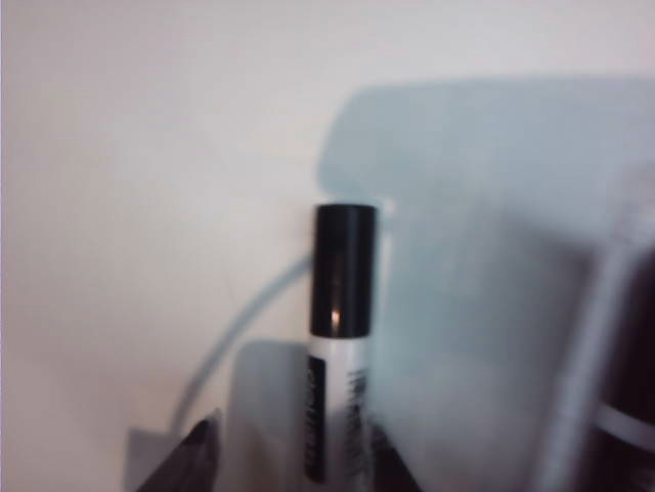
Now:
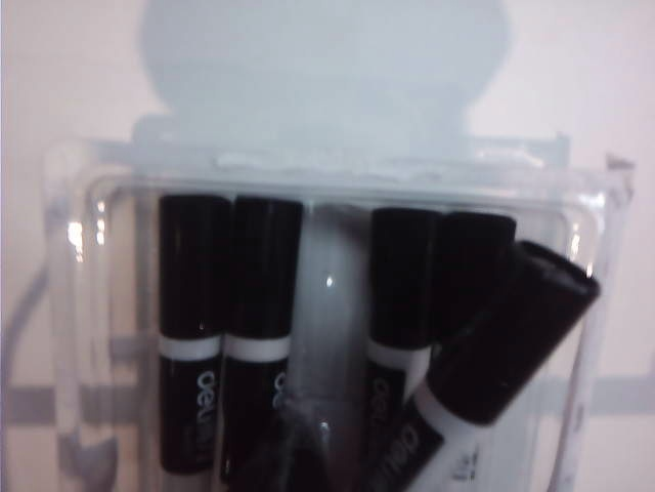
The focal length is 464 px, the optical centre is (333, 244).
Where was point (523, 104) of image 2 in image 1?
out of view
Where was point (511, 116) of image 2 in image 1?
out of view
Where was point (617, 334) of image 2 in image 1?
out of view
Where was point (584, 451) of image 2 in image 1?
out of view
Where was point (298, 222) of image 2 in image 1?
moved
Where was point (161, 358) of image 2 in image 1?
moved
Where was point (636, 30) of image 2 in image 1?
out of view
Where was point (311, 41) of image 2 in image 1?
out of view
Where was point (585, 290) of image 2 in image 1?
on the gripper
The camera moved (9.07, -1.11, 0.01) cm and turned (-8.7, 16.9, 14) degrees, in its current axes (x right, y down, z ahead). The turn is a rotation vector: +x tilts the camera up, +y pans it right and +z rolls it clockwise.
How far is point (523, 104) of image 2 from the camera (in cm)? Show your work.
Same point in image 1: out of view, so can't triangulate
Estimated depth ≈ 11.8 cm
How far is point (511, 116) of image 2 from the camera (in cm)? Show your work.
Same point in image 1: out of view, so can't triangulate
Estimated depth ≈ 11.8 cm
